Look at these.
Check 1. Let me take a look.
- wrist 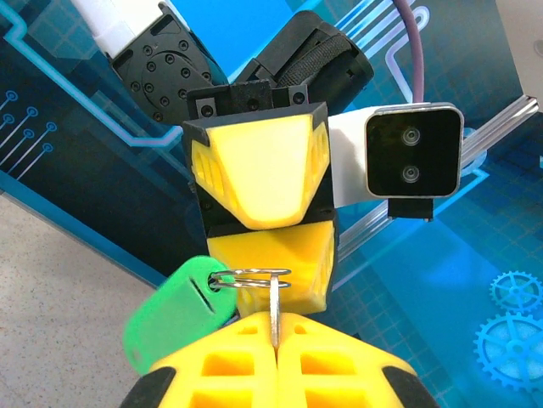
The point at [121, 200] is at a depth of 712 mm.
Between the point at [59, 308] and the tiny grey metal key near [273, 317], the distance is 577 mm.
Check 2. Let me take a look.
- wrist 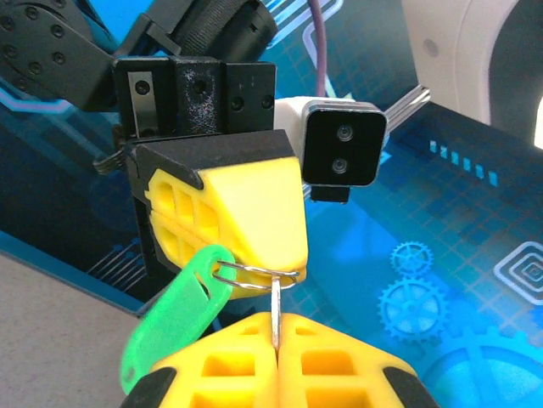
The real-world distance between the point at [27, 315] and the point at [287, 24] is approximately 707 mm.
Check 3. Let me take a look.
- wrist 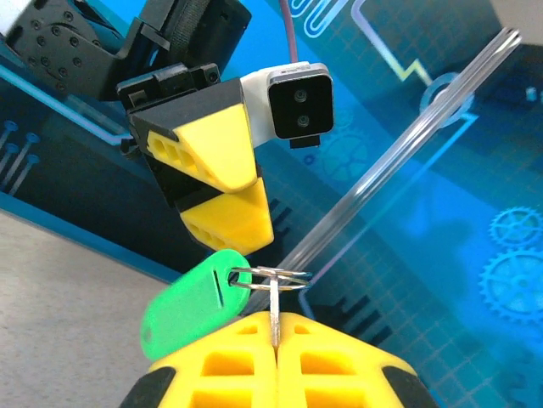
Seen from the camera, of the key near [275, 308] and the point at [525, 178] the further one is the point at [525, 178].
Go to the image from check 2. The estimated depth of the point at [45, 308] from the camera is 590 mm.
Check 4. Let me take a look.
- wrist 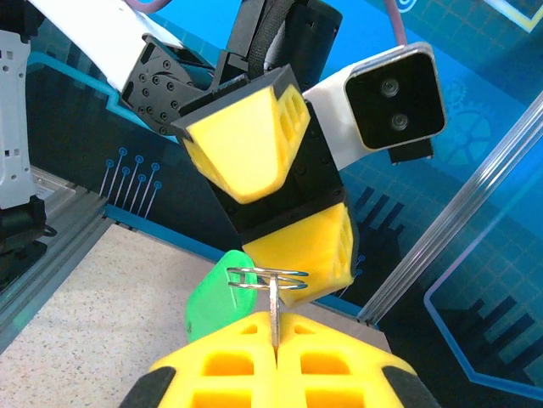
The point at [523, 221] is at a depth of 636 mm.
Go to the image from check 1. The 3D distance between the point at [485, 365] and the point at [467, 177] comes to 434 mm.
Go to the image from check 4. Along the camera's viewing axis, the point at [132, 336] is 506 mm out.
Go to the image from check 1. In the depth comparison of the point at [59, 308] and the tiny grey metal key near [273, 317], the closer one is the tiny grey metal key near [273, 317].
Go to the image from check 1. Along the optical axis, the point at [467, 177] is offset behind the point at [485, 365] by 250 mm.
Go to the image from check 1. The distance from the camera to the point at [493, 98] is 778 mm.
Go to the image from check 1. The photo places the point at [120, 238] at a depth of 758 mm.
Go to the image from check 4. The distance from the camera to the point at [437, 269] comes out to 783 mm.
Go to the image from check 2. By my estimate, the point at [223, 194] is 97 mm from the camera.
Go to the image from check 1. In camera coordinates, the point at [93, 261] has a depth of 651 mm.
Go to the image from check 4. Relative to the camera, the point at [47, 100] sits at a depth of 664 mm.
